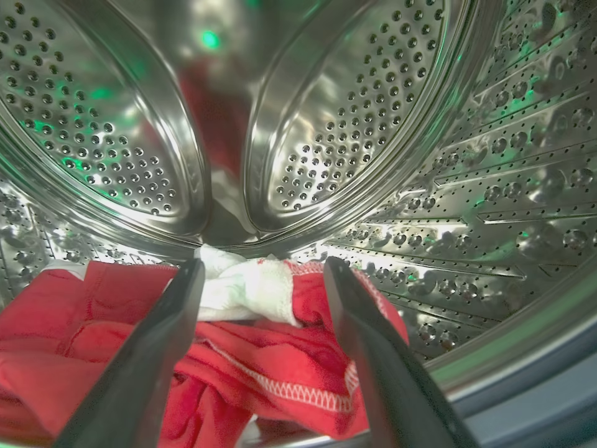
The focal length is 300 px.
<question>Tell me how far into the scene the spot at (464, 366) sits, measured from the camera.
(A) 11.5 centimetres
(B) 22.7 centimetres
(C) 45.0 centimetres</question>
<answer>A</answer>
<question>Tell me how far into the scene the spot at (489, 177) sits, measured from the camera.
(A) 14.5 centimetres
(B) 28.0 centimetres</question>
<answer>B</answer>
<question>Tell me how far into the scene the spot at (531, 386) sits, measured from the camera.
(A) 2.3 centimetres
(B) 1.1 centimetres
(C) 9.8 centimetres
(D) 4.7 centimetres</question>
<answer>C</answer>
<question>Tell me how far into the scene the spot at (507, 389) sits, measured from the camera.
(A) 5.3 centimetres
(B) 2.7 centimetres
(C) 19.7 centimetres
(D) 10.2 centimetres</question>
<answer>D</answer>
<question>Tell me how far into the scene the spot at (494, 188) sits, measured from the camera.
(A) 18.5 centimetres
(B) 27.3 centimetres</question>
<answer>B</answer>
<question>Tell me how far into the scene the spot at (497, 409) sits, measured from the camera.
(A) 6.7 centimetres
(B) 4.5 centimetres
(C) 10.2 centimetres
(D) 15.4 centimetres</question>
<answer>C</answer>
